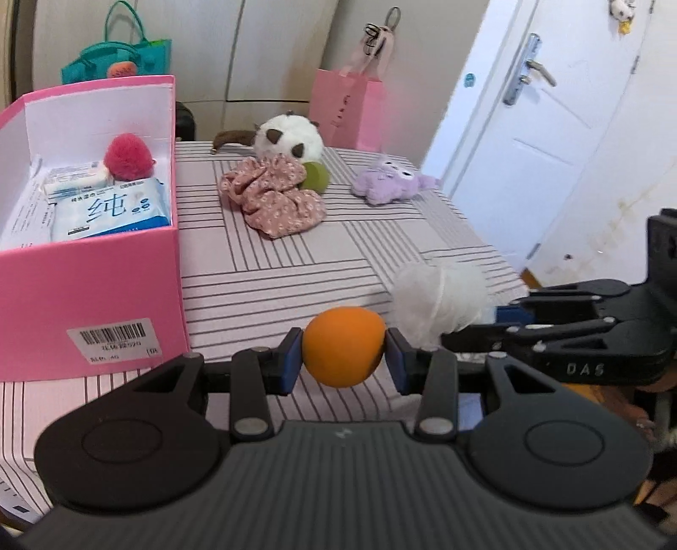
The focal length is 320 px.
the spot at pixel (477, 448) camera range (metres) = 0.051
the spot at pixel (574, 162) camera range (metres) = 0.996
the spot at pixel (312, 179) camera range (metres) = 0.343
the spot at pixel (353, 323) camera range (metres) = 0.139
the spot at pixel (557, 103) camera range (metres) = 0.734
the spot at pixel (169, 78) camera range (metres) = 0.271
